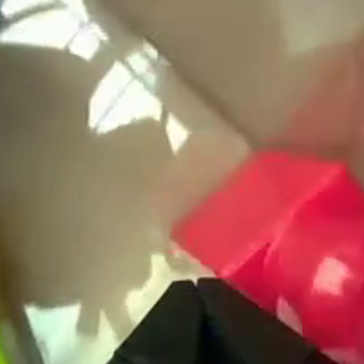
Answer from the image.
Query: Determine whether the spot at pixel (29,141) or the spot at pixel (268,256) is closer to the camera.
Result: spot at pixel (268,256)
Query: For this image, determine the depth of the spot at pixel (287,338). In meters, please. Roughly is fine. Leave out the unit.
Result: 0.08
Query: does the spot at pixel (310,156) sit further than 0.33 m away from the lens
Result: nope
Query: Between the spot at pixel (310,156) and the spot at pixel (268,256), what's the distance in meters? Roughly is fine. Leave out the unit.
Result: 0.05
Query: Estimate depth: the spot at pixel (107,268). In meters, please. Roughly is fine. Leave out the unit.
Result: 0.14
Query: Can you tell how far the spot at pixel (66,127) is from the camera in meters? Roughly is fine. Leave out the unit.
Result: 0.13
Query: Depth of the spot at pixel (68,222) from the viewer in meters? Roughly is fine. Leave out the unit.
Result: 0.14
